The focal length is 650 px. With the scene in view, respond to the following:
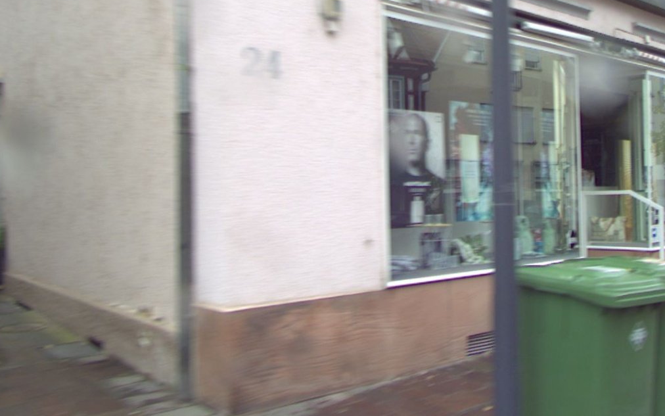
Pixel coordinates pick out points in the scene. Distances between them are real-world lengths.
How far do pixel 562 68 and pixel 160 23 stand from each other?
4.46 m

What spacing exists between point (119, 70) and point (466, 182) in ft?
11.7

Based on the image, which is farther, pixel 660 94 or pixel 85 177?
pixel 660 94

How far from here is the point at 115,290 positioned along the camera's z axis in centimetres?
606

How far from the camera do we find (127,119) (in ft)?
18.9

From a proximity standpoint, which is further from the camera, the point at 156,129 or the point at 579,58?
the point at 579,58

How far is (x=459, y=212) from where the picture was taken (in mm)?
6719

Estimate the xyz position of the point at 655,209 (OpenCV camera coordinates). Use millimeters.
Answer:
(3959, 24, 7996)

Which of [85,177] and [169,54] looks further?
[85,177]

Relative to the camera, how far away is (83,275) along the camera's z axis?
22.2ft

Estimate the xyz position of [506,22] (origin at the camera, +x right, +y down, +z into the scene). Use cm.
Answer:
(83, -85, 307)

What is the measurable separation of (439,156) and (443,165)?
103mm

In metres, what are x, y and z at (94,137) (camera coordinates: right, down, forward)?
(-2.36, -0.68, 6.45)

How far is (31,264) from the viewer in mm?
8432

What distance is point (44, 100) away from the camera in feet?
25.6

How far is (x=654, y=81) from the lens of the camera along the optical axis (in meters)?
9.08

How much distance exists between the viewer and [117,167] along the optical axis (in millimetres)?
5948

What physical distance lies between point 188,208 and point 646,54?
6331 mm

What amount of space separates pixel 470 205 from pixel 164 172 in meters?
3.21

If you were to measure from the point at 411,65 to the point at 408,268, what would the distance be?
4.09 m

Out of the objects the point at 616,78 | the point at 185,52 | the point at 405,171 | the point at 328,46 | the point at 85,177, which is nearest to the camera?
the point at 185,52

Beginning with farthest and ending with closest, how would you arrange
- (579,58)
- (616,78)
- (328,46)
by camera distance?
(616,78), (579,58), (328,46)

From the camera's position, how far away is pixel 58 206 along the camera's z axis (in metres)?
7.43
